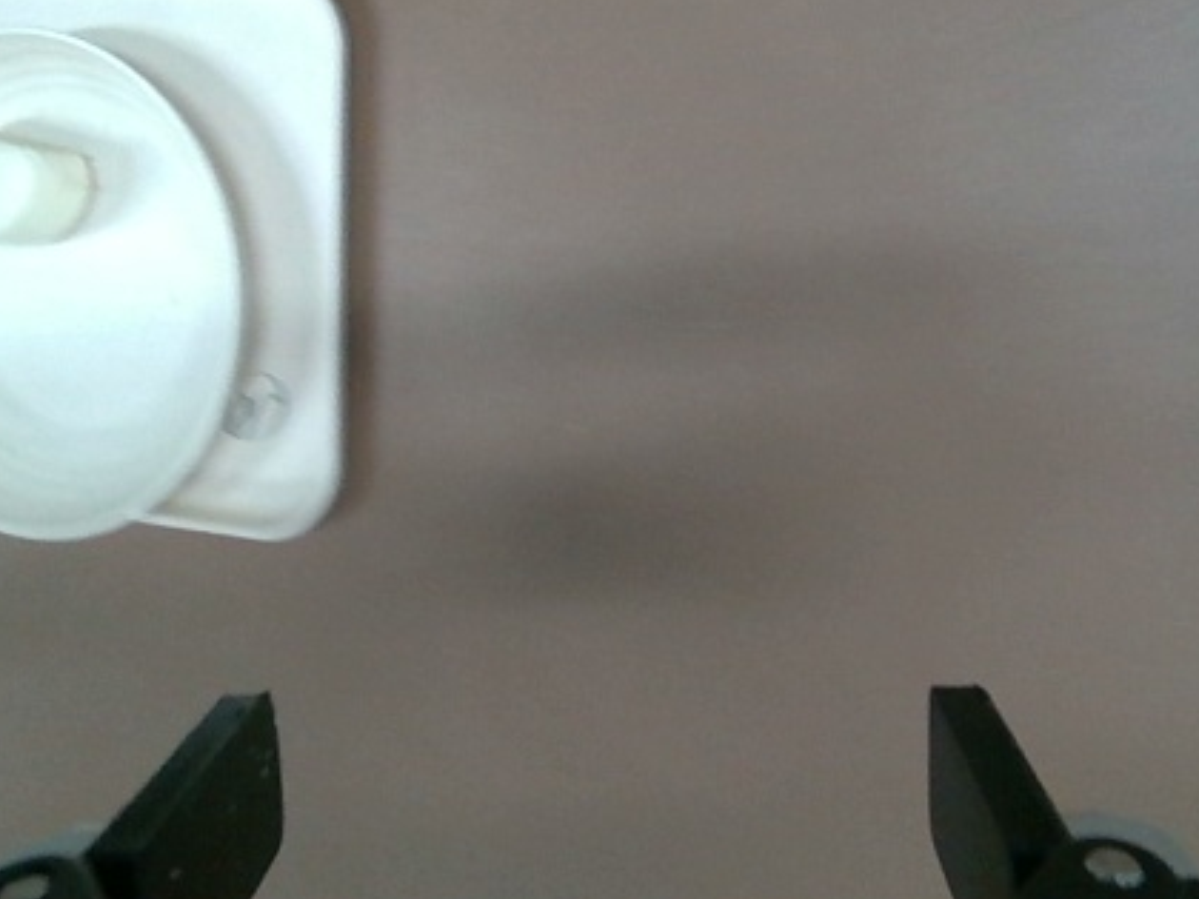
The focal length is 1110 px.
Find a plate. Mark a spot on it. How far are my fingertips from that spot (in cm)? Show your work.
Where the fingertips would meet: pixel (605, 709), depth: about 16.4 cm
Plate: pixel (47, 386), depth: about 45.3 cm
Ahead = object depth - fingertip depth = 45.3 - 16.4 = 28.9 cm
Right of the fingertips: about -25.0 cm
Down from the fingertips: about -2.7 cm
Straight-line distance = sqrt(ahead^2 + right^2 + down^2) = sqrt(28.9^2 + (-25.0)^2 + (-2.7)^2) = 38.3 cm
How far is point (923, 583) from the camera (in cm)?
37.0
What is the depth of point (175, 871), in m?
0.118
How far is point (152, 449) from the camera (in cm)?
44.2
